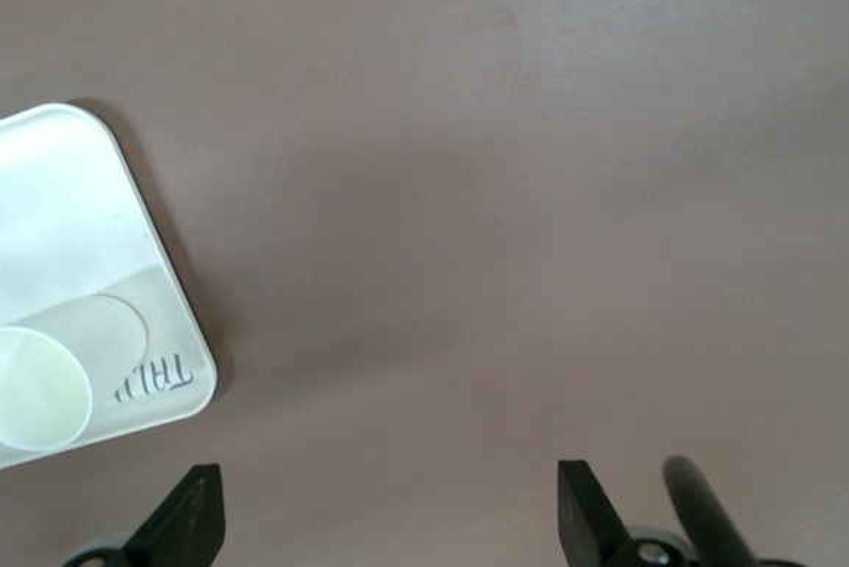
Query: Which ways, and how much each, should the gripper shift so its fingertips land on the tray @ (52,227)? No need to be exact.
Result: 9 in to the left; 2 in up; 9 in forward
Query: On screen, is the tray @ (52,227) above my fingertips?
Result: yes
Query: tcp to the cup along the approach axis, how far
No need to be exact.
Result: 7 in
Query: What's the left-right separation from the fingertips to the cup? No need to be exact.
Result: 9 in to the left
